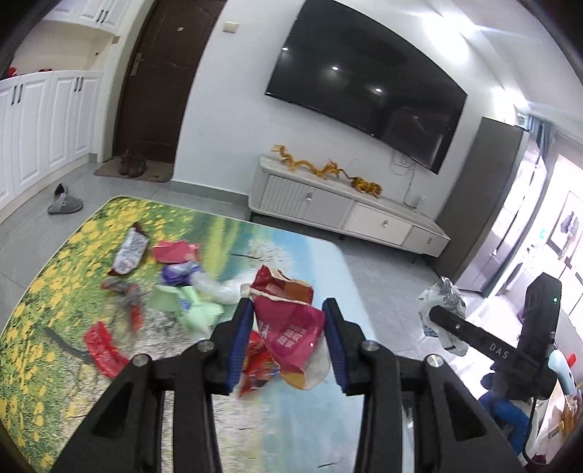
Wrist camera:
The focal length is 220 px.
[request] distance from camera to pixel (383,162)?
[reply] 155.9cm
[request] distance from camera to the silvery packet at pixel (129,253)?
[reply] 27.6cm
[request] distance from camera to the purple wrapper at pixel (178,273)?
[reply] 29.1cm
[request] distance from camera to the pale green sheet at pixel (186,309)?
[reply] 23.4cm
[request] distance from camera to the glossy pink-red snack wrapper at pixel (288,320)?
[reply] 11.0cm
